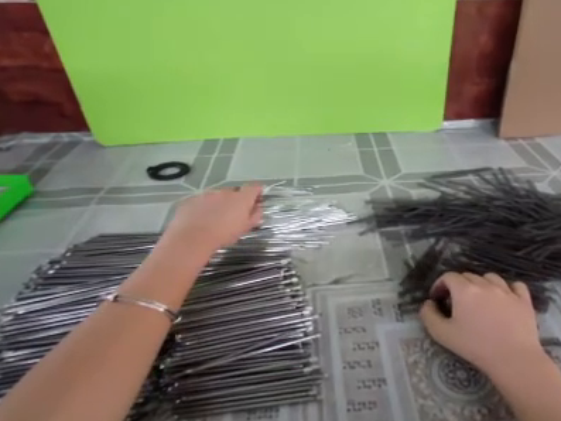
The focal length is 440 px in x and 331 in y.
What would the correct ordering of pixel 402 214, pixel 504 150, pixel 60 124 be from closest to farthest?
1. pixel 402 214
2. pixel 504 150
3. pixel 60 124

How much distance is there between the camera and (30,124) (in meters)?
0.872

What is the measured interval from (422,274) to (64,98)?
0.687 metres

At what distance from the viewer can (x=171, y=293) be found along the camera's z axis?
0.375 m

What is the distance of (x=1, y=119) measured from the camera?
0.881 m

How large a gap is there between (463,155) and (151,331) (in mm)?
574

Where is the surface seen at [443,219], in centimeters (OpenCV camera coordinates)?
(20.6, 1.7, 53.7)

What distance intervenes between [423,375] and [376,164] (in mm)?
422

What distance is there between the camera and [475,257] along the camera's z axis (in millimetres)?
476

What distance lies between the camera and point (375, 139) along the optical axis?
2.544ft

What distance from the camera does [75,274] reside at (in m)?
0.504

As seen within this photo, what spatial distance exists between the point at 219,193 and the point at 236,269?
116 millimetres

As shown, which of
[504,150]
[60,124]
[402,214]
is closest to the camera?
[402,214]

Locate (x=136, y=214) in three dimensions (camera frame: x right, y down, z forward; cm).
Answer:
(-18.4, 0.3, 64.6)

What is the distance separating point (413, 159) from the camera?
27.49 inches

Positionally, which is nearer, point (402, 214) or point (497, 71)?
point (402, 214)

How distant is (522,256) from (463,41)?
500 mm

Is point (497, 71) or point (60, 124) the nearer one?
point (497, 71)

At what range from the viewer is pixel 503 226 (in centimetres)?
50.7

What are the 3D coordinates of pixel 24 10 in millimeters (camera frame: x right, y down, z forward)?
(-360, -382, 676)

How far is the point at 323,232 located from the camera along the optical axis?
0.557 metres

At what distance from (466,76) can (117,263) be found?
25.78 inches
